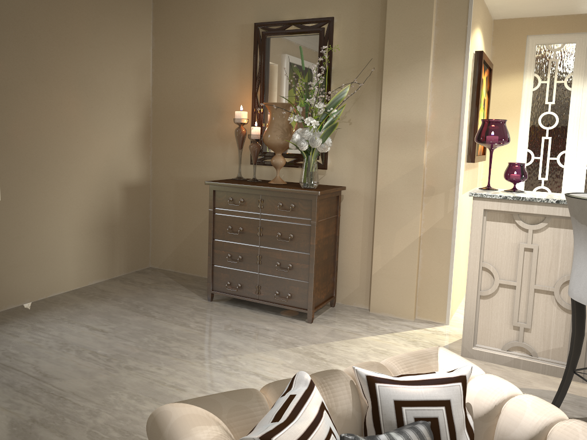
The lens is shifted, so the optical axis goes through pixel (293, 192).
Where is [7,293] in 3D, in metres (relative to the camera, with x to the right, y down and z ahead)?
(-1.75, 0.62, 3.11)

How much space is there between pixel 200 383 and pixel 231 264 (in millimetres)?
1097

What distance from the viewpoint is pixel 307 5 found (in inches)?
134

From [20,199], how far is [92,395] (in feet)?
5.00

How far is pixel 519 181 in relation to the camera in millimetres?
2685

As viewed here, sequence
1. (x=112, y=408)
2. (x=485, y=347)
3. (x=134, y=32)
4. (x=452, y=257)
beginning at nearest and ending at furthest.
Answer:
(x=112, y=408) → (x=485, y=347) → (x=452, y=257) → (x=134, y=32)

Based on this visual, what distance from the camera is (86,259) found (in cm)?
363

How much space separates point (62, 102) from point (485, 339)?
295 cm

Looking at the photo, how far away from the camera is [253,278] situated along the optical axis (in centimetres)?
324

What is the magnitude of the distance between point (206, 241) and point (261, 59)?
4.73ft

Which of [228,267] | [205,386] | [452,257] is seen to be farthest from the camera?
[228,267]

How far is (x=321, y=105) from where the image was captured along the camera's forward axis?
3.04 meters

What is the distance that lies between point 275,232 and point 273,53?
128cm

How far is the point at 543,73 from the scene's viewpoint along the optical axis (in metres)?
3.77

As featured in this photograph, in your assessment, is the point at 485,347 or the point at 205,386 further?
the point at 485,347

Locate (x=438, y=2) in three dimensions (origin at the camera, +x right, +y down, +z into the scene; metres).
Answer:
(0.86, -1.13, 3.02)

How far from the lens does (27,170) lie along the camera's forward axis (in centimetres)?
316

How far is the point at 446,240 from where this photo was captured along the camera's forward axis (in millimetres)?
3105

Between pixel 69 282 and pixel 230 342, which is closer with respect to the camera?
pixel 230 342

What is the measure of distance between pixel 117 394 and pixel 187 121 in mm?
2261

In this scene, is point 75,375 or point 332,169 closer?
point 75,375

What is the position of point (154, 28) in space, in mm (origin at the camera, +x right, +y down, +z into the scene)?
(-1096, -1293, 4004)

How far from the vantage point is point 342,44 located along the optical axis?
3307mm
